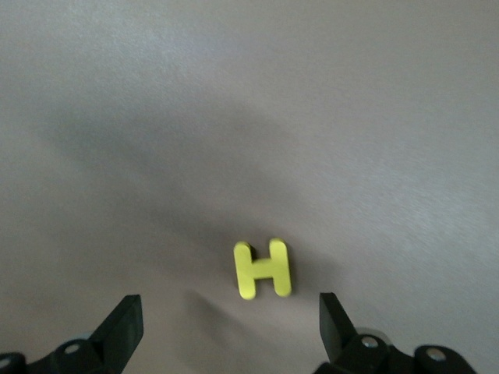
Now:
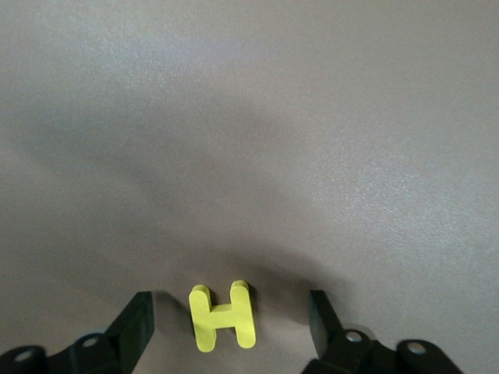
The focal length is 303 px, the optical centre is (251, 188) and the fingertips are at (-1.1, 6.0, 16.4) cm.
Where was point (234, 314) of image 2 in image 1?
[272, 266]
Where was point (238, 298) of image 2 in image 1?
[276, 252]
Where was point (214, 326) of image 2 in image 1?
[255, 277]
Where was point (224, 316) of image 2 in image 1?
[263, 268]
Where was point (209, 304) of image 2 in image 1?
[251, 257]
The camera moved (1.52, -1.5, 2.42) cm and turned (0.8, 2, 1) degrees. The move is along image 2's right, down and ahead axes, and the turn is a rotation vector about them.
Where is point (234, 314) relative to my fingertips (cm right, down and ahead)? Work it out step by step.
In image 1: (272, 266)
Lens distortion: small
Corrected for the turn = (272, 266) rotated by (-0.8, -2, -1) degrees = (263, 270)
Shift in y = 270 − 314 = -44 px
Pixels from centre = 270 − 188 = 82 px
Depth = (focal length × move down − pixels from centre × move ahead) ÷ shift = (303 × (-1.5) − 82 × 2.42) ÷ (-44) = (-454.5 − 198.44) ÷ (-44) = -652.94 ÷ (-44) = 14.8 cm
Right of the camera = (x − centre x) × depth ÷ focal length = (234 − 251) × 14.8 ÷ 303 = -0.8 cm
Down from the camera = (y − centre y) × depth ÷ focal length = (314 − 188) × 14.8 ÷ 303 = 6.2 cm
Offset = (right, down, depth) − fingertips = (-0.8, 6.2, 14.8) − (-1.1, 6.0, 16.4) = (0.3, 0.2, -1.6) cm
If I closed now, would that point be between the fingertips? yes
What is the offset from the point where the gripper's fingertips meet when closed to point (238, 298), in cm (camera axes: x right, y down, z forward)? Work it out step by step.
In image 1: (276, 252)
Lens distortion: small
Corrected for the turn = (276, 252) rotated by (-0.8, -2, -1) degrees = (267, 256)
Shift in y = 256 − 298 = -42 px
Pixels from centre = 256 − 188 = 68 px
Depth = (focal length × move down − pixels from centre × move ahead) ÷ shift = (303 × (-1.5) − 68 × 2.42) ÷ (-42) = (-454.5 − 164.56) ÷ (-42) = -619.06 ÷ (-42) = 14.7 cm
Right of the camera = (x − centre x) × depth ÷ focal length = (238 − 251) × 14.7 ÷ 303 = -0.6 cm
Down from the camera = (y − centre y) × depth ÷ focal length = (298 − 188) × 14.7 ÷ 303 = 5.3 cm
Offset = (right, down, depth) − fingertips = (-0.6, 5.3, 14.7) − (-1.1, 6.0, 16.4) = (0.5, -0.7, -1.7) cm
If I closed now, would that point be between the fingertips? yes
